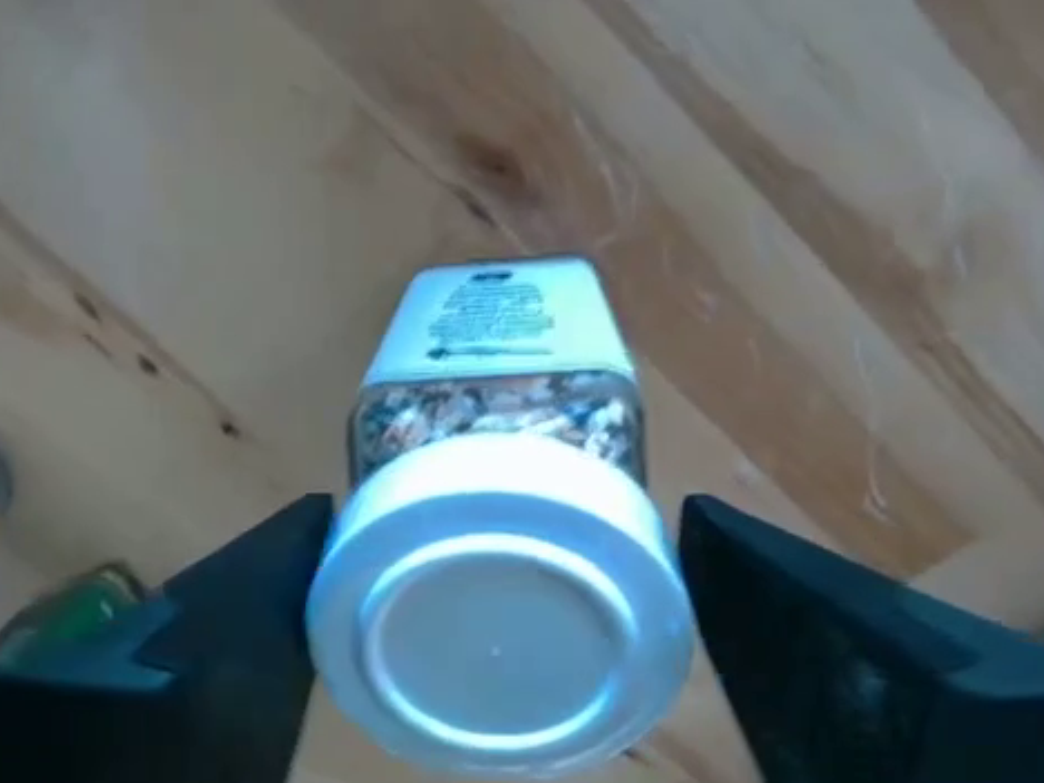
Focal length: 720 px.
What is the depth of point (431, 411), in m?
0.094
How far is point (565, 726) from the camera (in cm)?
8.4
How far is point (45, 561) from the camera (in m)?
0.228
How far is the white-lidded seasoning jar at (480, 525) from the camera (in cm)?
8.3
